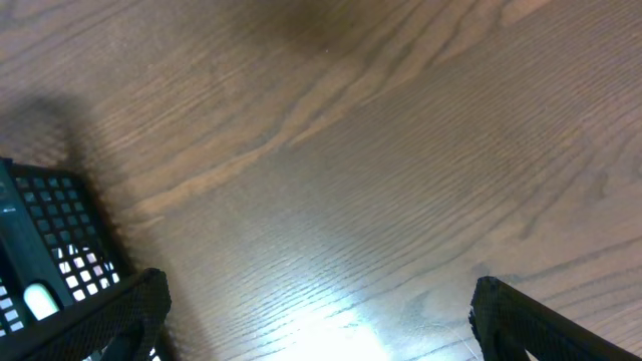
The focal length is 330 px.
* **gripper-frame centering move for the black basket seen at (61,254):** left by 20.0 cm and down by 8.6 cm
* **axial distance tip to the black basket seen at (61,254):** 13.0 cm
